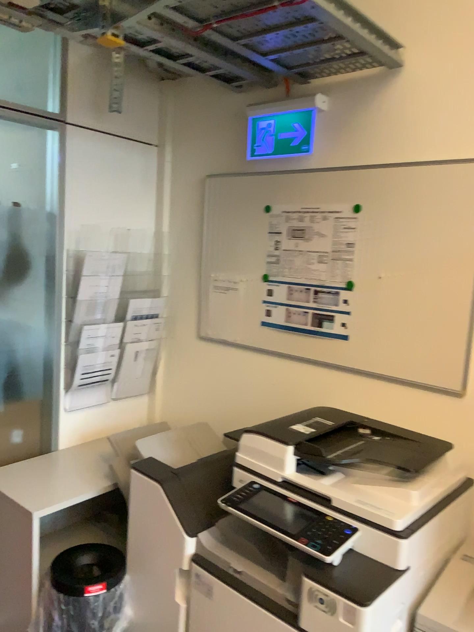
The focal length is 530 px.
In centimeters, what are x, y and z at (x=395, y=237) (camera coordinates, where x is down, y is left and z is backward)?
(-25, -54, -180)

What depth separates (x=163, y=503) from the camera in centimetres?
166

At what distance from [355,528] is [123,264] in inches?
62.3

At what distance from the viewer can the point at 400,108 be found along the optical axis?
1.78 m

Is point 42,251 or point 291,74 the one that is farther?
point 42,251

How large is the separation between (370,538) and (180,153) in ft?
6.00

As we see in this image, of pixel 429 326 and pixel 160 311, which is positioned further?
pixel 160 311

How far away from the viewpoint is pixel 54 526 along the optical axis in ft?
7.27

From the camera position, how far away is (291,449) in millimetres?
1622

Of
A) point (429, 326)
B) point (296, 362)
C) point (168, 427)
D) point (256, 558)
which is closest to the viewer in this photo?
point (256, 558)

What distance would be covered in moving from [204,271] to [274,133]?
0.68 metres

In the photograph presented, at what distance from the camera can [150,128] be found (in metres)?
2.46

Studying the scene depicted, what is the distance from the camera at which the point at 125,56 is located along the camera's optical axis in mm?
2160

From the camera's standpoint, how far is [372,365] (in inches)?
74.4

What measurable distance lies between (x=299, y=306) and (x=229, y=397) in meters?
0.57

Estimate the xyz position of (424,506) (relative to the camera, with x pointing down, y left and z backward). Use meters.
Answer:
(0.55, -0.53, -1.46)

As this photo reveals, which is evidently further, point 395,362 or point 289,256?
point 289,256

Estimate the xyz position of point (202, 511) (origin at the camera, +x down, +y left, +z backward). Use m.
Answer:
(0.66, 0.11, -1.70)

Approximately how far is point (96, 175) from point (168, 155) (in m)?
0.38

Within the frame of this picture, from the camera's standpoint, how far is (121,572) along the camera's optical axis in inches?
77.3

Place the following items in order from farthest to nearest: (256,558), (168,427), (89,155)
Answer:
(168,427) > (89,155) > (256,558)

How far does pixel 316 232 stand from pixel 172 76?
108cm

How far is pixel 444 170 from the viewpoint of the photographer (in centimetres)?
168
